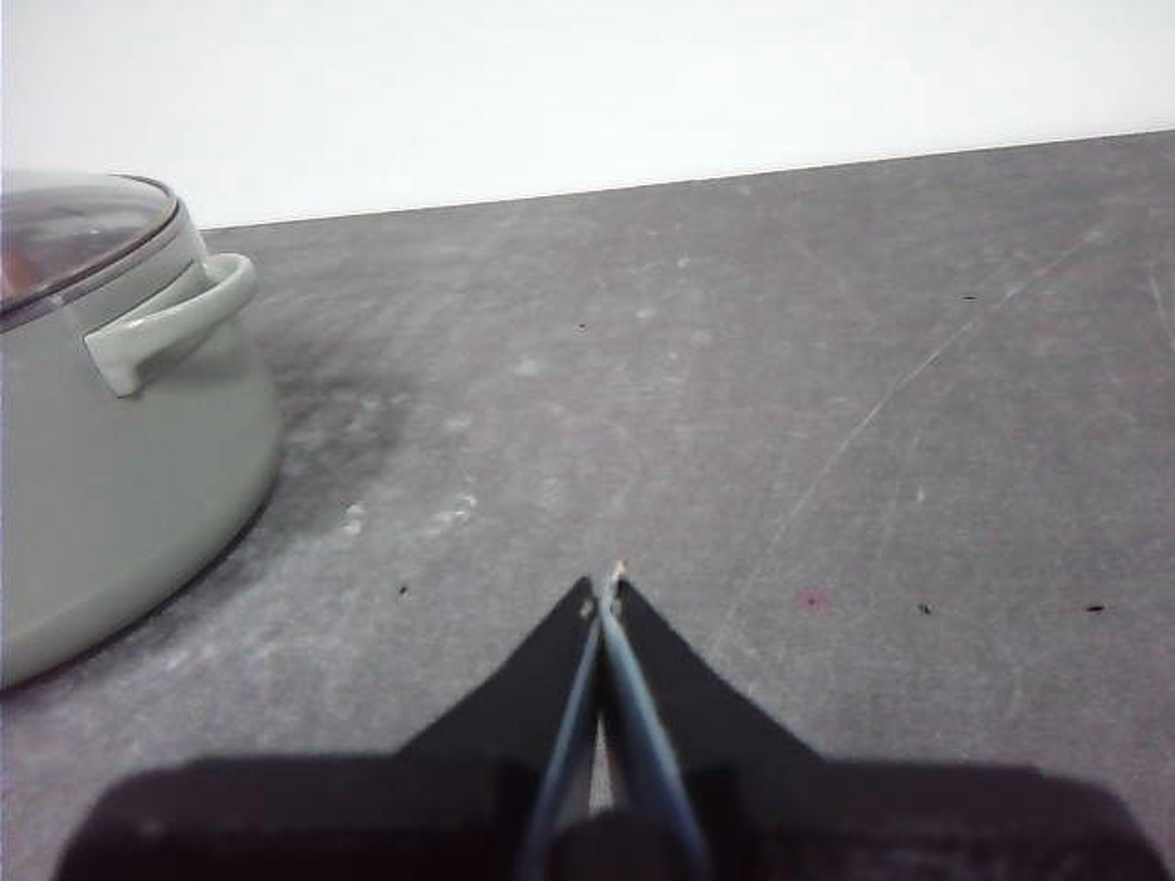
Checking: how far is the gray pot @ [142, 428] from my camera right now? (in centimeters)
30.1 centimetres
